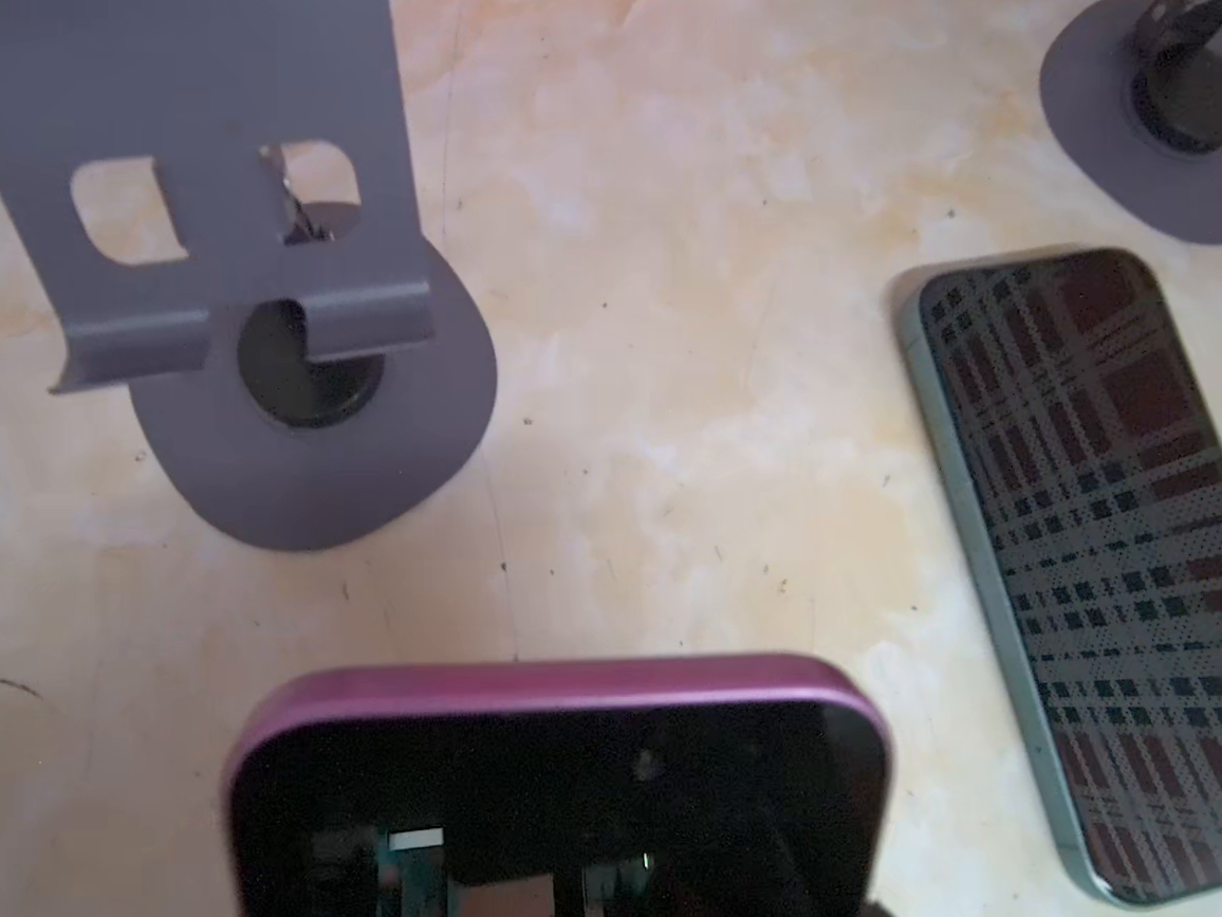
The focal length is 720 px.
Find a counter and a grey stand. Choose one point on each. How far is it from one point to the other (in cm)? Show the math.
Counter: at (630, 468), depth ≈ 17.7 cm
Grey stand: at (237, 279), depth ≈ 11.4 cm
Offset in the image plane ≈ 7.2 cm
Depth offset = 17.7 − 11.4 = 6.3 cm
Distance = √(offset in the image plane² + depth offset²) = √(7.2² + 6.3²) = 9.6 cm
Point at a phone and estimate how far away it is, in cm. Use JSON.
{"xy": [554, 785], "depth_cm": 7.5}
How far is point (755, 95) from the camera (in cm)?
20.8
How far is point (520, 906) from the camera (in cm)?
7.8
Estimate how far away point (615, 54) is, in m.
0.207
